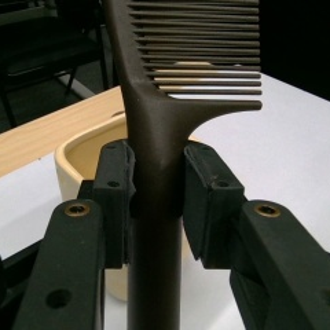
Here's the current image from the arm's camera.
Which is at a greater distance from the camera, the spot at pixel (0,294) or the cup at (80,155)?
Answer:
cup at (80,155)
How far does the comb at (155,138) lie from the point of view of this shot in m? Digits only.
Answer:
0.098
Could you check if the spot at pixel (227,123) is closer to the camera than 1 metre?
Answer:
Yes
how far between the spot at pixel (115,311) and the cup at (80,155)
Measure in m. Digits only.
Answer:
0.119
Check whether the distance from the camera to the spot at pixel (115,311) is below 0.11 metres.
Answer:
No
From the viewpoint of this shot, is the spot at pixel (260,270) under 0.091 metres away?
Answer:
Yes
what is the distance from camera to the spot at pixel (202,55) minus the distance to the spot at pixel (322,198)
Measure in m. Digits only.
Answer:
-0.229
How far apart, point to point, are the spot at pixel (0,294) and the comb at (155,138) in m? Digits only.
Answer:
0.062
